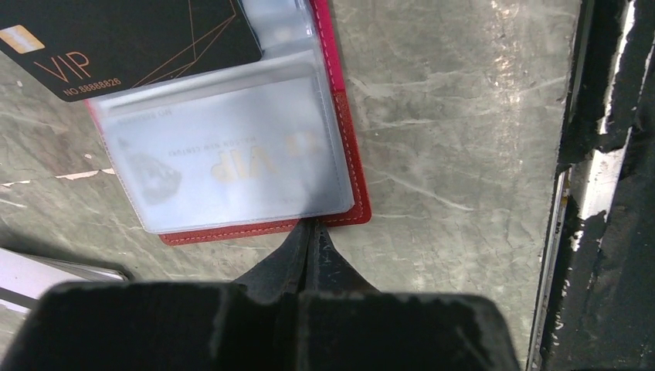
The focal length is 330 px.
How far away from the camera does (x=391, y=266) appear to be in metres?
0.160

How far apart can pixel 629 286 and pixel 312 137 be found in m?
0.153

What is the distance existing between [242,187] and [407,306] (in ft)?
0.371

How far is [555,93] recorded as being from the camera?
0.362 feet

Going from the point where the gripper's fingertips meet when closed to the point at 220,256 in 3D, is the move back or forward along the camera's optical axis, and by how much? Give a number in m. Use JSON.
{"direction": "forward", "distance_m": 0.023}

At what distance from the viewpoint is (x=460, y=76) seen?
112mm

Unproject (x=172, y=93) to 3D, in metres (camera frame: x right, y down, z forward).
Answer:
(-0.056, -0.034, 0.121)

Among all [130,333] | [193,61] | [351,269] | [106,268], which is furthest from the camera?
[106,268]

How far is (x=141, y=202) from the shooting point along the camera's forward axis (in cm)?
14.5

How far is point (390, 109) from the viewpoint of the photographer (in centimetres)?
12.1

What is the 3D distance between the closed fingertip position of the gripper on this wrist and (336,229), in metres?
0.011

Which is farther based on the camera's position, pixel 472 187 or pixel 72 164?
pixel 72 164

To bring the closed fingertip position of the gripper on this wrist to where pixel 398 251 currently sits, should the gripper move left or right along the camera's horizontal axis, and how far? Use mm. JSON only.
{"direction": "right", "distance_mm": 40}

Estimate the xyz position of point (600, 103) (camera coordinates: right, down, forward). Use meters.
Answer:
(0.091, -0.028, 0.110)

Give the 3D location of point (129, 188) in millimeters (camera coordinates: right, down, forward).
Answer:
(-85, 1, 143)

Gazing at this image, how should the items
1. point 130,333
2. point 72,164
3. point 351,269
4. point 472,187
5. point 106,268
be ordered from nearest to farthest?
point 130,333, point 351,269, point 472,187, point 72,164, point 106,268

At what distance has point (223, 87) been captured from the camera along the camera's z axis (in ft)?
0.389

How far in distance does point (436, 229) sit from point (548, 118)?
0.060 metres

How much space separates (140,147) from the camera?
0.133m

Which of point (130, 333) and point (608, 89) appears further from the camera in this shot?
point (608, 89)

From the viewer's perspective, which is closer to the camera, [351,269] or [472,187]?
[351,269]

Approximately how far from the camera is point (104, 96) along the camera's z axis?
0.414ft

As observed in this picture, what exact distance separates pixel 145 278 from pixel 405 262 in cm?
14.6

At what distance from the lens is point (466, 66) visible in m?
0.110

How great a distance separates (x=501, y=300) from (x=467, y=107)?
0.331ft

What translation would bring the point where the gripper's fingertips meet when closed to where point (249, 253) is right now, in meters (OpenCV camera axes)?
(-0.033, 0.016, 0.018)
